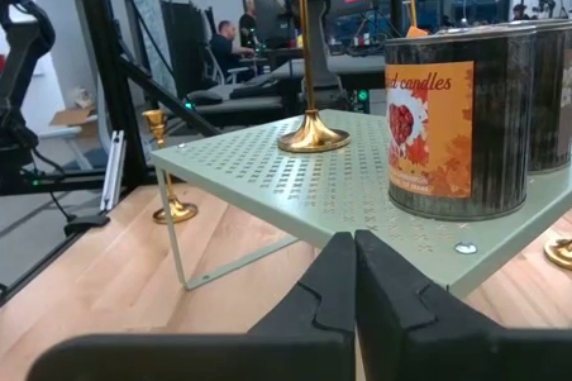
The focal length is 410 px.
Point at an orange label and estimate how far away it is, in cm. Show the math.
Pixel: (428, 87)
Edges: (429, 65), (429, 194)
Size in the image = 194 − 65 = 129 px
True size ≈ 6.3 cm
Depth = focal length × true size ÷ size in the image = 410 × 6.3 ÷ 129 = 20.0 cm
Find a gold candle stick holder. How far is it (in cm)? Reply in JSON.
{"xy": [563, 249], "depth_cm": 43.8}
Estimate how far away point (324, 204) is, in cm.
24.0
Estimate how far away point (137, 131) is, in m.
0.741
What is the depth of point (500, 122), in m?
0.189
